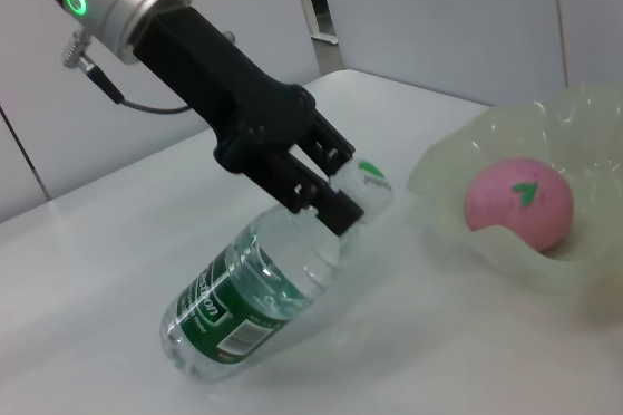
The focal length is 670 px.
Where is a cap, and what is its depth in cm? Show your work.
Location: (359, 179)
Edges: (343, 165), (384, 208)
Size in pixels = √((384 - 343)² + (208 - 165)²) = 59 px
True size ≈ 3.4 cm
Distance = focal length × true size / size in pixels = 670 × 3.4 / 59 = 38.6 cm
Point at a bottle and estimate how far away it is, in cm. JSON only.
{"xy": [284, 259], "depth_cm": 38.3}
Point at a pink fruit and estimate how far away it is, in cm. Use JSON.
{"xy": [519, 193], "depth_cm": 43.8}
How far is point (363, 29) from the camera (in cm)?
84.8
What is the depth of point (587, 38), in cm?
54.4
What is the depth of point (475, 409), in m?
0.367
